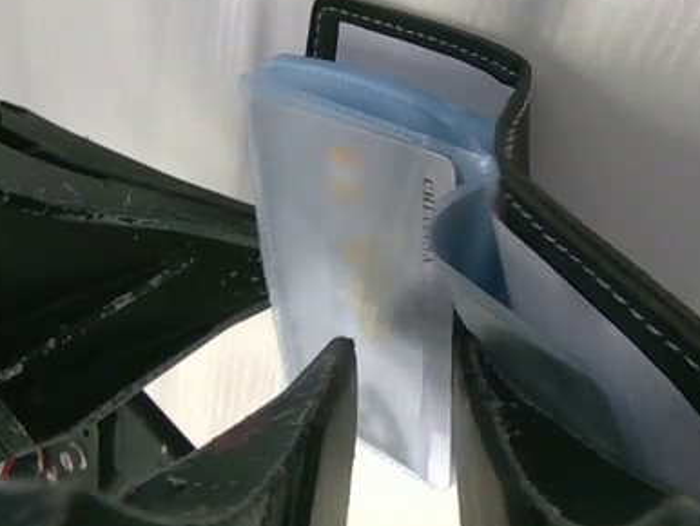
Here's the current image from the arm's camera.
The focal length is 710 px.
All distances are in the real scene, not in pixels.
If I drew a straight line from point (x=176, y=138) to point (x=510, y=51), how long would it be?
about 12.7 cm

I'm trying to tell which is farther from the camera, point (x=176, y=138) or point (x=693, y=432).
point (x=176, y=138)

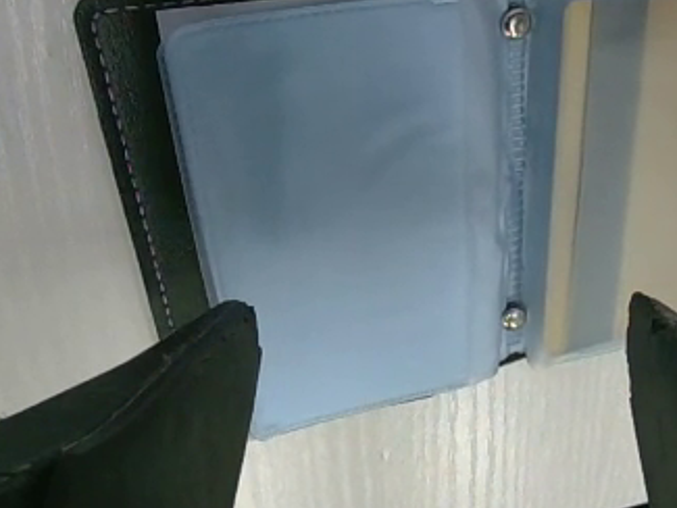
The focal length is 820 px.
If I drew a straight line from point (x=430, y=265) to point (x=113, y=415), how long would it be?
about 9.2 cm

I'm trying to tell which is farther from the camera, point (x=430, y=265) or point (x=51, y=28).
point (x=430, y=265)

